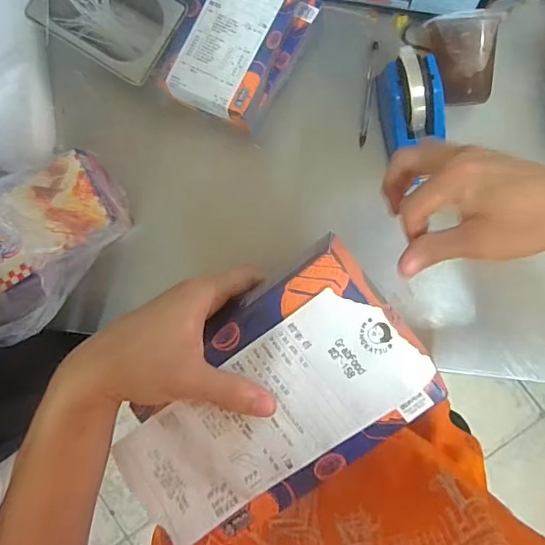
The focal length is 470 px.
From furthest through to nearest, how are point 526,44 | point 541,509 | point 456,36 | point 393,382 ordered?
1. point 541,509
2. point 526,44
3. point 456,36
4. point 393,382

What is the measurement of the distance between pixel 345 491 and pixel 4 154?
563 mm

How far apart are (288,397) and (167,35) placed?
421mm

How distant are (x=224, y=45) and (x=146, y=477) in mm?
407

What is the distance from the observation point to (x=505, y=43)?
22.07 inches

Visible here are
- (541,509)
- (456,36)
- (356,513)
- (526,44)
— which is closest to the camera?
(356,513)

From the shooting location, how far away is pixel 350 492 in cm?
41.3

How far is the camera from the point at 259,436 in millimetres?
317

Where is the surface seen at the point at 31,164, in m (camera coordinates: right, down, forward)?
(-0.323, -0.150, 0.608)

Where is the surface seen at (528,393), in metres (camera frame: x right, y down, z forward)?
(0.709, 0.315, 1.388)

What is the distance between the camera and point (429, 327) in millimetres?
590

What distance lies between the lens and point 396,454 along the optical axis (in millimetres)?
425

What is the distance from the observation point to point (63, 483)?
32.8 centimetres

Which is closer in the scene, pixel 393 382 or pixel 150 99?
pixel 393 382

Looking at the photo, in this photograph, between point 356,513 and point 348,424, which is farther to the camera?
point 356,513

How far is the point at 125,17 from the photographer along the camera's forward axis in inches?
22.94

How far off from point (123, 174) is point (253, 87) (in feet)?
0.812

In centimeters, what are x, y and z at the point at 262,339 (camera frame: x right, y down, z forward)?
(-0.6, 3.7, 30.1)

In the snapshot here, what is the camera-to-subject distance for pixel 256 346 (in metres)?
0.303

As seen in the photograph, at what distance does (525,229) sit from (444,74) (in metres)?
0.310

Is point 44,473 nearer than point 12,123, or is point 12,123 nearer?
point 44,473

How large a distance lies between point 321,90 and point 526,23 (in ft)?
0.886

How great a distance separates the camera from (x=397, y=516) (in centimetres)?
38.5
